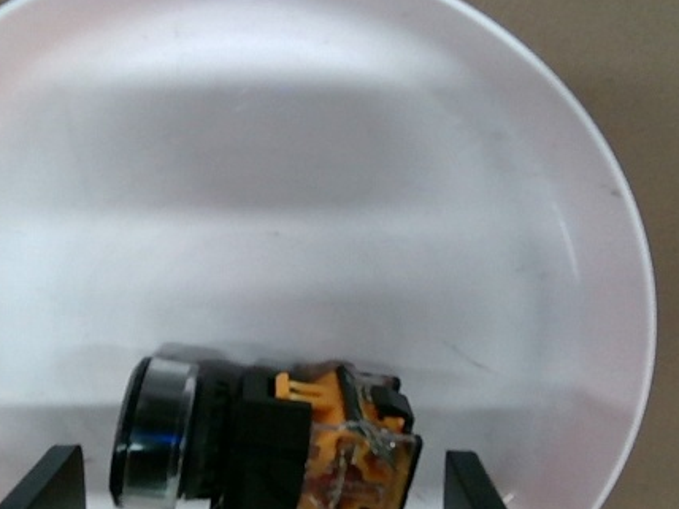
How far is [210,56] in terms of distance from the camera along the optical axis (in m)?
0.132

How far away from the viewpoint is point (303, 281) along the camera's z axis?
15.2 centimetres

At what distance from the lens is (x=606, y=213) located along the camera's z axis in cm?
13.6

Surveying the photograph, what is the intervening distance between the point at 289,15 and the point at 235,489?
10.4 centimetres

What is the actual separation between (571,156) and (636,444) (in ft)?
0.297

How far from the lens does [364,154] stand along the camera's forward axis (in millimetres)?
143

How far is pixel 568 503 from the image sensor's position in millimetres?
159

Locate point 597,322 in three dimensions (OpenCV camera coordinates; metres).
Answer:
(0.061, 0.016, 0.149)

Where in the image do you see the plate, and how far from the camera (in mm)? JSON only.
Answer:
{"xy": [243, 162], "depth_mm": 142}

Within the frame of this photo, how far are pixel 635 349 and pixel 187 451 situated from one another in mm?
104

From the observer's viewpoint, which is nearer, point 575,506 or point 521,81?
point 521,81

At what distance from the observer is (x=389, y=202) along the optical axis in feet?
0.483

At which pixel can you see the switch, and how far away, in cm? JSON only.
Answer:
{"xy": [268, 454], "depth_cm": 13.6}

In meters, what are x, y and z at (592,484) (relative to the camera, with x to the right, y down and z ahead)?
(0.062, 0.057, 0.155)

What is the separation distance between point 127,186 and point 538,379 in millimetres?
113

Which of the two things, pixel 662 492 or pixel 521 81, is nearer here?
pixel 521 81

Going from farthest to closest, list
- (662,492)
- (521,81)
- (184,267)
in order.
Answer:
(662,492)
(184,267)
(521,81)

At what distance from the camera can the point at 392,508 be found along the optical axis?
5.60 inches

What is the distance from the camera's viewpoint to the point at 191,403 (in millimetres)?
138
